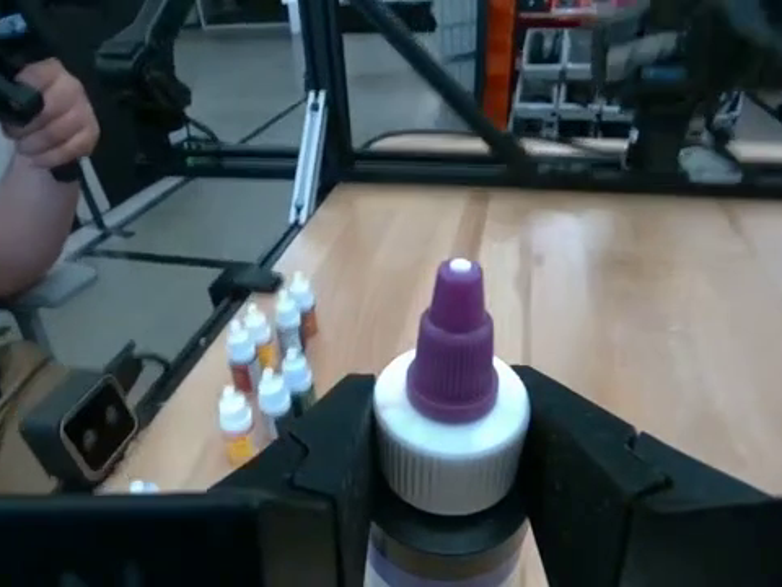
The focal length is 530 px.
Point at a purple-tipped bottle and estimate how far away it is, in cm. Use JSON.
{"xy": [452, 406], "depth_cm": 8.2}
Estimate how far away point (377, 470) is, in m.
0.091
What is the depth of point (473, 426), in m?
0.083
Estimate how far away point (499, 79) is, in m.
2.271
